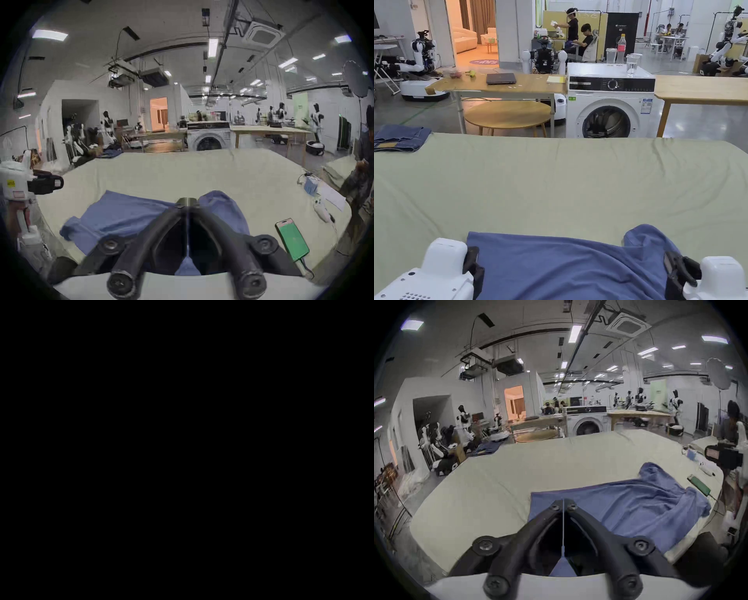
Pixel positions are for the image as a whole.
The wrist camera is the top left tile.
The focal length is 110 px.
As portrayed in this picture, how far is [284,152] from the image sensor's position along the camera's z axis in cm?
237.3

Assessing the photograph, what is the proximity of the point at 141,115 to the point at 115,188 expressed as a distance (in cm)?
617.7

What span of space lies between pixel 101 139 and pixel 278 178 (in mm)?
5516

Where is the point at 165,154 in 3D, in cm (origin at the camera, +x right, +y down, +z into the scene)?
(-21.2, 4.4, 108.7)

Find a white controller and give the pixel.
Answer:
[321,211]

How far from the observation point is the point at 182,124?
285.8 cm

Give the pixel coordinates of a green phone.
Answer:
(292, 239)

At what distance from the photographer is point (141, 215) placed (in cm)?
32.0

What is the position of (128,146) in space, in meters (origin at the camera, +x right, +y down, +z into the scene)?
(-2.462, -0.142, 4.253)

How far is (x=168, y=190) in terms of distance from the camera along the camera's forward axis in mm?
499

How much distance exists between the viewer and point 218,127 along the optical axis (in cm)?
140.7

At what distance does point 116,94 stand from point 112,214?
6.34 m

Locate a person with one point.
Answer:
(365, 158)

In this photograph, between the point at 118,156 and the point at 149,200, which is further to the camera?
the point at 118,156

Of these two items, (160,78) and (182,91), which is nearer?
(160,78)

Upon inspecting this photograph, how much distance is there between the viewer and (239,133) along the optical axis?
1372 mm

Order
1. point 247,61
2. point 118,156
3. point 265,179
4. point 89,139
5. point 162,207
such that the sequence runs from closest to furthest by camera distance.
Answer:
point 162,207 < point 265,179 < point 118,156 < point 89,139 < point 247,61

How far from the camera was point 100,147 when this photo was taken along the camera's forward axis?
2659mm

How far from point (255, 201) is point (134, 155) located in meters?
1.14

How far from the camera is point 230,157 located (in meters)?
0.87
